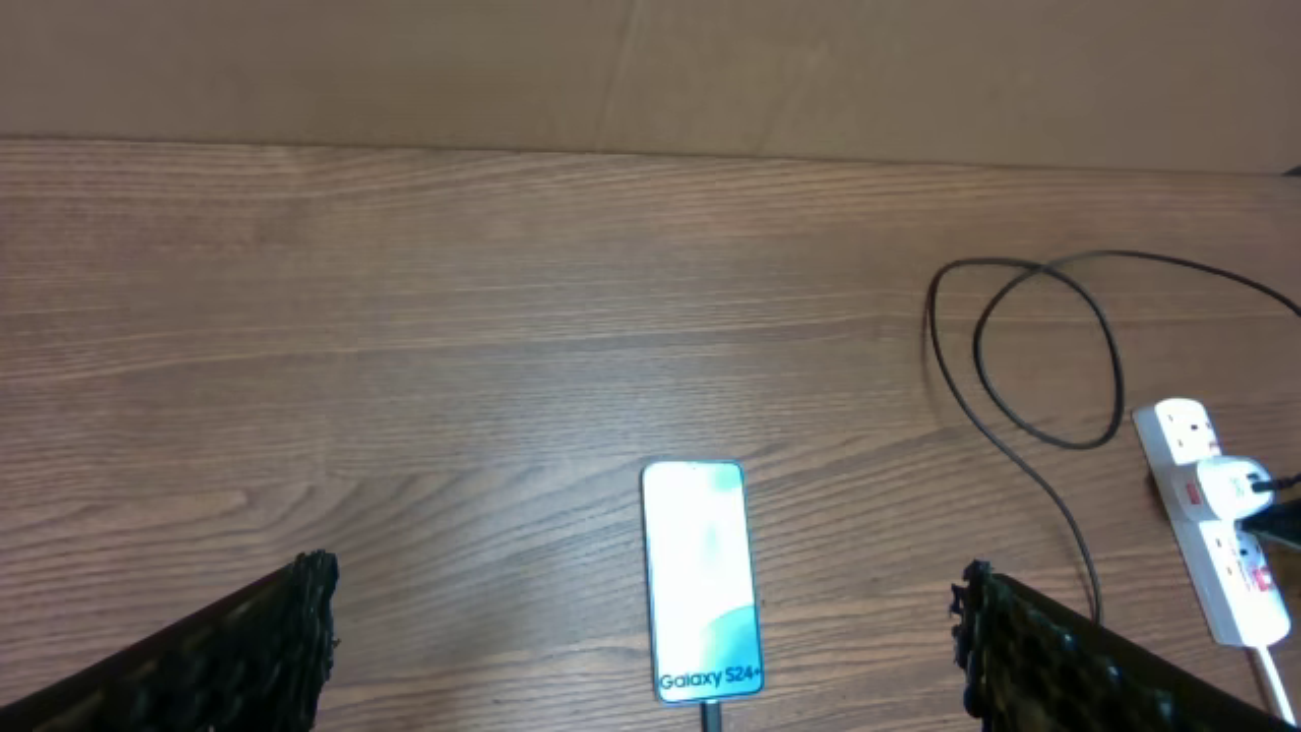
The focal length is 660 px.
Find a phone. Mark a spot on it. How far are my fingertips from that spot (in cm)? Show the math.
Where the fingertips would meet: pixel (645, 601), depth ≈ 9.5 cm
Phone: pixel (706, 649), depth ≈ 44.4 cm
Forward = object depth - fingertip depth = 44.4 - 9.5 = 34.9 cm
Right of the fingertips ≈ 3.7 cm
Down from the fingertips ≈ 15.7 cm
Total distance = √(forward² + right² + down²) = √(34.9² + 3.7² + 15.7²) = 38.4 cm
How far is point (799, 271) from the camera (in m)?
0.563
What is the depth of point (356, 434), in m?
0.441
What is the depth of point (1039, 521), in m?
0.546
